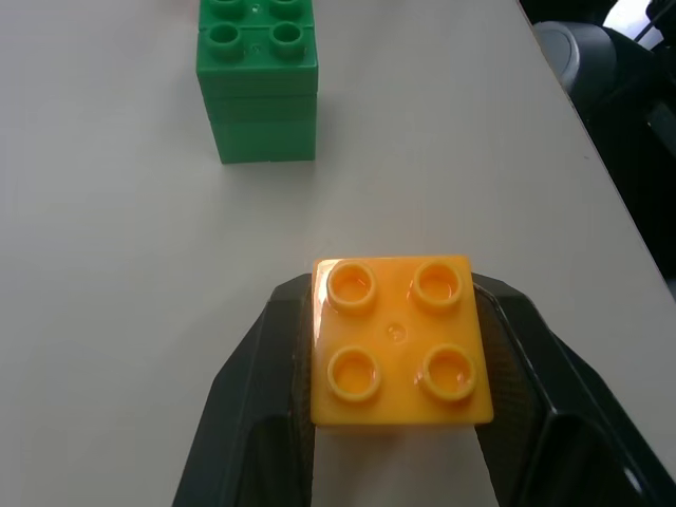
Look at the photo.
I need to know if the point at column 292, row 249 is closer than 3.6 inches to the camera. No.
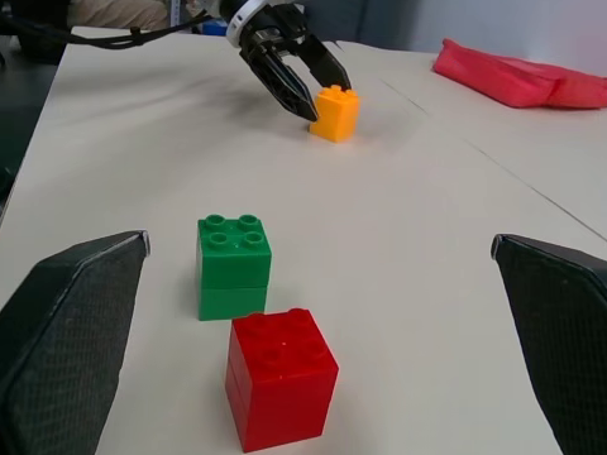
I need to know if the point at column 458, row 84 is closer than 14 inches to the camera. No.
